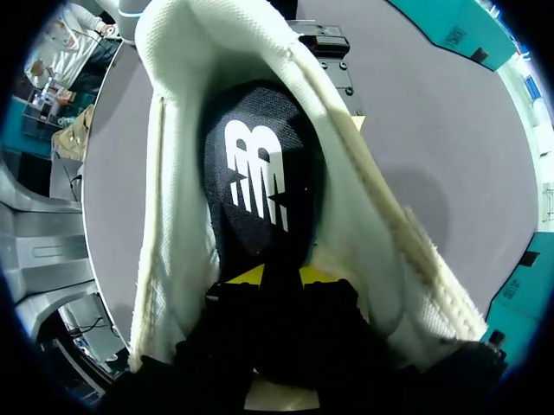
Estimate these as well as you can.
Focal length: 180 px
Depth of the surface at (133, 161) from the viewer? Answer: 6.3 in.
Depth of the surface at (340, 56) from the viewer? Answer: 3.7 in.
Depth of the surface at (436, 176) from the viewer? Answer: 4.7 in.
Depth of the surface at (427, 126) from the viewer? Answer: 4.8 in.
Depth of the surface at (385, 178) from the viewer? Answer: 5.0 in.
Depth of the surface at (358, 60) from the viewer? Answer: 5.3 in.
